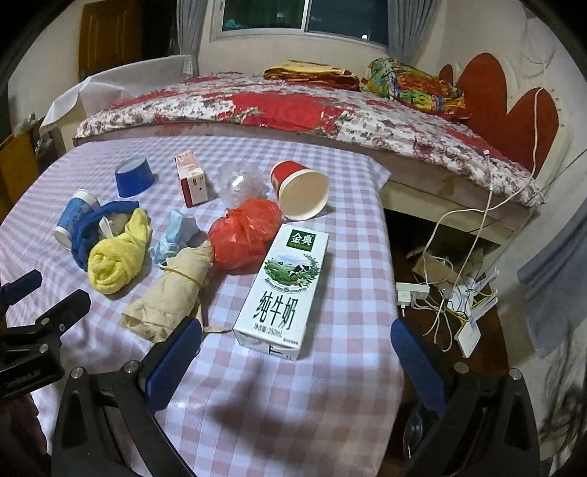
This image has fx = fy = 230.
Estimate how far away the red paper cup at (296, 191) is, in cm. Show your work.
Physical size ≈ 7.0 cm
Edge pixels: (286, 216), (307, 167)
Apparent size = √((307 − 286)² + (216 − 167)²) = 53 px
Depth = focal length × physical size ÷ apparent size = 230 × 7.0 ÷ 53 = 30.4 cm
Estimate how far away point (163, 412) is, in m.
0.120
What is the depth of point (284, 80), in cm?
89.8
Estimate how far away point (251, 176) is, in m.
0.298
